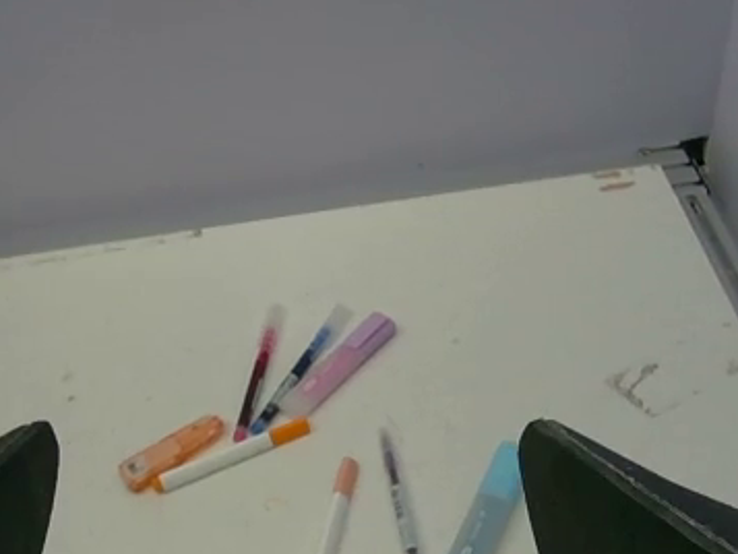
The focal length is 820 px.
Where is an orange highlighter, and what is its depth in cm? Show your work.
Location: (172, 453)
Endpoints: (124, 483), (225, 422)
Size in the image = √((225 - 124)² + (483 - 422)²) = 118 px
Real size ≈ 8.7 cm
Depth = focal length · real size / size in the image = 820 · 8.7 / 118 = 60.5 cm
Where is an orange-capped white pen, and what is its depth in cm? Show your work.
Location: (234, 453)
Endpoints: (154, 487), (308, 422)
Size in the image = √((308 - 154)² + (487 - 422)²) = 167 px
Real size ≈ 12.3 cm
Depth = focal length · real size / size in the image = 820 · 12.3 / 167 = 60.4 cm
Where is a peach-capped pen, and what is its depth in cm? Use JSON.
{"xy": [325, 542], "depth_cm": 53.9}
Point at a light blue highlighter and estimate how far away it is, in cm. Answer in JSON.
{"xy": [480, 521], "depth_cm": 53.0}
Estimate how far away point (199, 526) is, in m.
0.571
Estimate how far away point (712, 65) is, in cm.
72.8
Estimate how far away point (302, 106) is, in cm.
76.3
